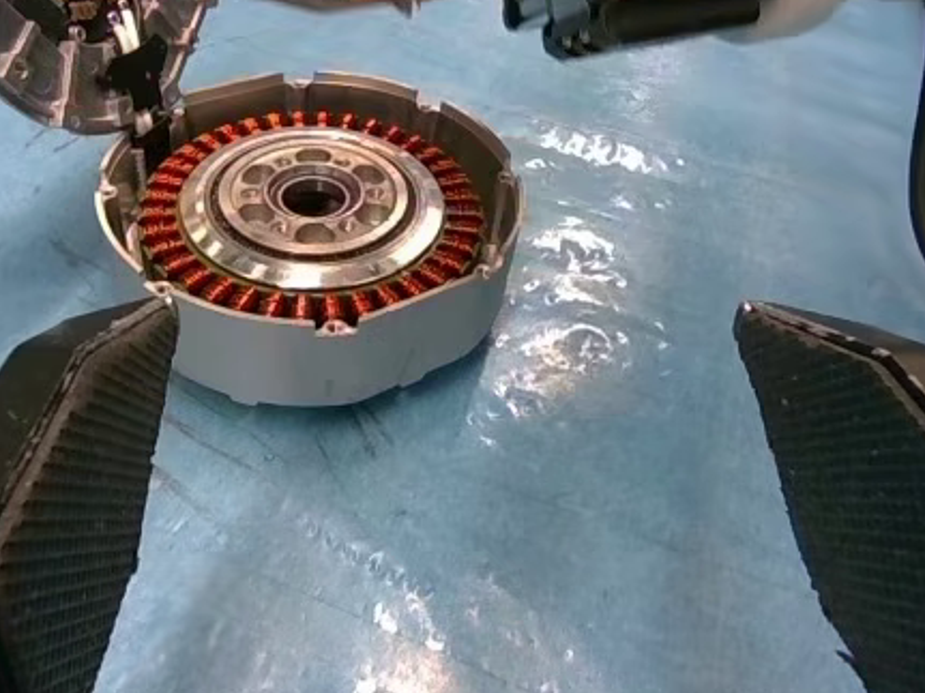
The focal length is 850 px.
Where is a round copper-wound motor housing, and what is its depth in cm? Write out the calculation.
Pixel: (327, 222)
Endpoints: (110, 239), (516, 239)
Apparent size = 516 - 110 = 406 px
True size ≈ 8.5 cm
Depth = focal length × true size / apparent size = 850 × 8.5 / 406 = 17.8 cm
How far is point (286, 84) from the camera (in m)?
0.221
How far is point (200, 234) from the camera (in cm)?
17.9
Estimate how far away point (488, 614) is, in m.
0.146
